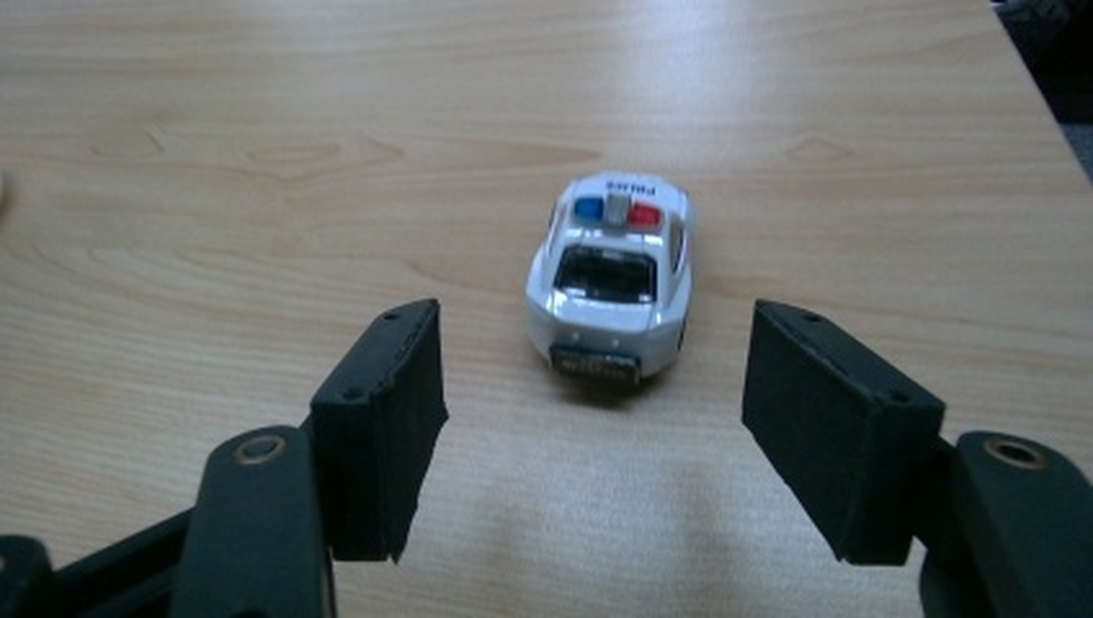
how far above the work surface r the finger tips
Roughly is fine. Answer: 0.04 m.
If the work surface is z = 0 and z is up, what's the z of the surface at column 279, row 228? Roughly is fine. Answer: 0.00 m.
